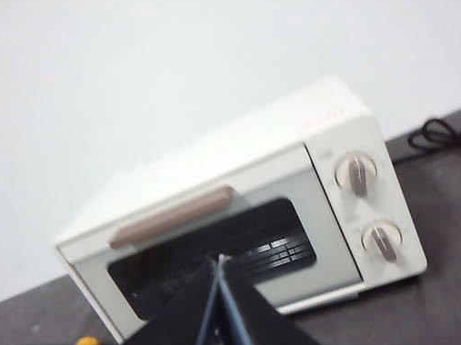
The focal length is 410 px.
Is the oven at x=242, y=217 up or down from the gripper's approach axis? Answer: down
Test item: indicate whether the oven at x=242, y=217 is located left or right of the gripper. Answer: right
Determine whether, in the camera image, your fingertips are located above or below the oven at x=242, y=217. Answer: below
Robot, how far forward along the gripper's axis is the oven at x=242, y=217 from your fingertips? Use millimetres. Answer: 274
